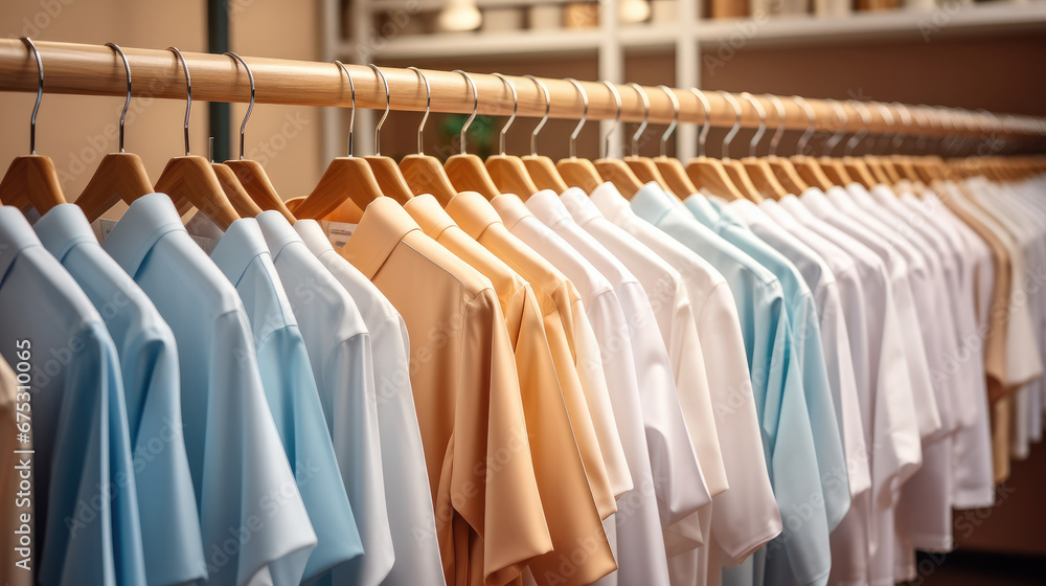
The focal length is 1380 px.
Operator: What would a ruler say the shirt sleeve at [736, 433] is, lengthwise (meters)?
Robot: 0.3
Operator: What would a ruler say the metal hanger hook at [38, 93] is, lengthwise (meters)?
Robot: 0.1
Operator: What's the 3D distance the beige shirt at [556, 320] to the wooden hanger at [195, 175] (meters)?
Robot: 0.3
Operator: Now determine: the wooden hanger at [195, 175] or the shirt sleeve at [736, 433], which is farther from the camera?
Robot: shirt sleeve
